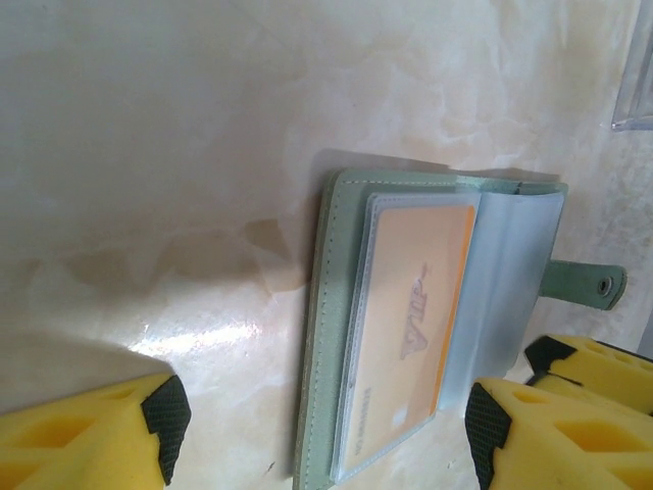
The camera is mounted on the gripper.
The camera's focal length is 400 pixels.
Query: Tell me: does a rightward step of the gripper take it away from the orange-yellow credit card at (413,327)? Yes or no?
Result: No.
Query: Straight-line check: does the grey-green cover at (321,337) lie within 1 cm of the fingertips? Yes or no?
Result: No.
